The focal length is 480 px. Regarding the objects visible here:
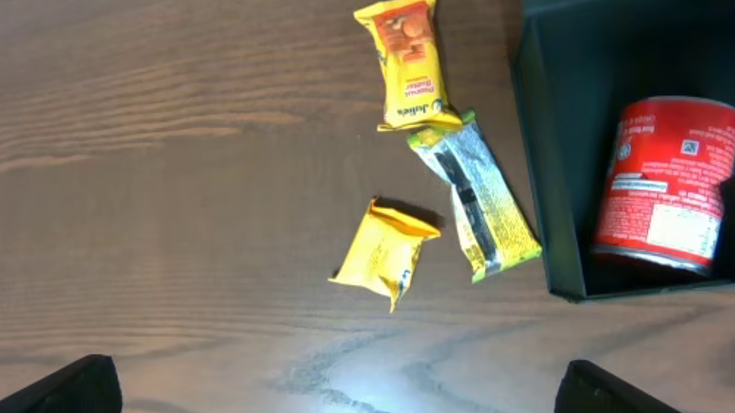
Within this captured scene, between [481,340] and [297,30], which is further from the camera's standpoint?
[297,30]

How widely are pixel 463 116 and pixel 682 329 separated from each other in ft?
0.71

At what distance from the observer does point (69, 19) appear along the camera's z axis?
0.47m

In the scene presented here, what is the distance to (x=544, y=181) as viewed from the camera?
33.6 cm

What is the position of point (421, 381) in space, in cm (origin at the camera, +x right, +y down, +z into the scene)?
(4.1, 13.5, 37.1)

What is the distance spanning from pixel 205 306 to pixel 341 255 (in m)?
0.13

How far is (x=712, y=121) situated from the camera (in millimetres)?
291

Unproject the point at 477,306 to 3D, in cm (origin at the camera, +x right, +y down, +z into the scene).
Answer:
(8.3, 7.6, 37.0)

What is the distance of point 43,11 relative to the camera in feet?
1.56

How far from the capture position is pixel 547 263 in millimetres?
358

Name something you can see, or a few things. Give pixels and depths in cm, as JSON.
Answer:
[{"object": "small yellow packet", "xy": [385, 249], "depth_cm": 35.9}, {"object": "green-yellow packet", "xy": [485, 200], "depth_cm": 35.3}, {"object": "can", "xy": [668, 182], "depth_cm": 29.0}, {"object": "orange packet", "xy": [407, 58], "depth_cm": 37.1}]

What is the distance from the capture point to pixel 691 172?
0.945ft

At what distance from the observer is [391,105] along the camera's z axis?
1.214 feet

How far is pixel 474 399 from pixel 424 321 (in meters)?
0.07

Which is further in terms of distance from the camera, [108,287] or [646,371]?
[108,287]

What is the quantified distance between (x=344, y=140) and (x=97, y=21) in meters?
0.29

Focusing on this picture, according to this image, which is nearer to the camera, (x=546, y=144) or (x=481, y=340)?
(x=546, y=144)

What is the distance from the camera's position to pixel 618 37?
0.36 m
